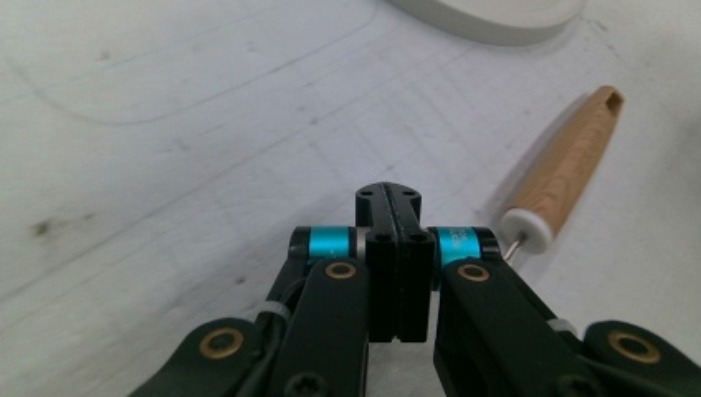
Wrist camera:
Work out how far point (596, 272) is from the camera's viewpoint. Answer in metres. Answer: 0.157 metres
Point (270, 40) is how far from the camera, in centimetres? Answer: 14.1 centimetres
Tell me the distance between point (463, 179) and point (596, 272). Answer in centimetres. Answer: 7.4 centimetres
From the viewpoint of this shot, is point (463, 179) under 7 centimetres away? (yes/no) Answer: no
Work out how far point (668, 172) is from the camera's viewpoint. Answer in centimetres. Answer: 20.3 centimetres
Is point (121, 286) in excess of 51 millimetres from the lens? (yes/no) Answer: yes
